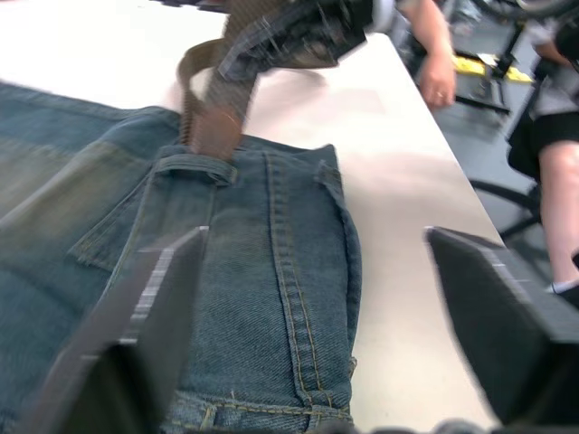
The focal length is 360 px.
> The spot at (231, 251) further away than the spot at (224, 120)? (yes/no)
No.
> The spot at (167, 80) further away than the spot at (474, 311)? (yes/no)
Yes.
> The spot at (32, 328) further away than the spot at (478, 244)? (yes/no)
Yes.
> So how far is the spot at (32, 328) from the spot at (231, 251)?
I get 97 millimeters.
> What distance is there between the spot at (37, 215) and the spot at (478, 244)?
226 millimeters or so.
